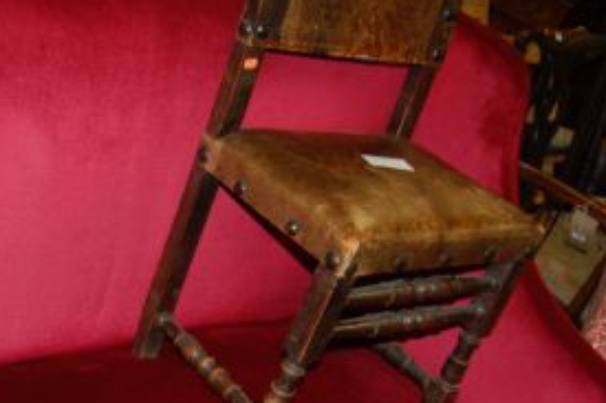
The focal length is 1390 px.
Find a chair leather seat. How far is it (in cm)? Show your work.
Pixel: (369, 201)
Edges: (210, 157), (536, 241)
Size in the image = √((536 - 210)² + (241 - 157)²) = 337 px
Real size ≈ 55.1 cm
Depth = focal length × real size / size in the image = 1390 × 55.1 / 337 = 227.3 cm
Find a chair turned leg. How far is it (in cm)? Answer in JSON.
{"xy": [300, 351], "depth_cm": 222.3}
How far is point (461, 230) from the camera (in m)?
2.274
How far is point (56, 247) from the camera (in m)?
2.274
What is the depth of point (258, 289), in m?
2.695
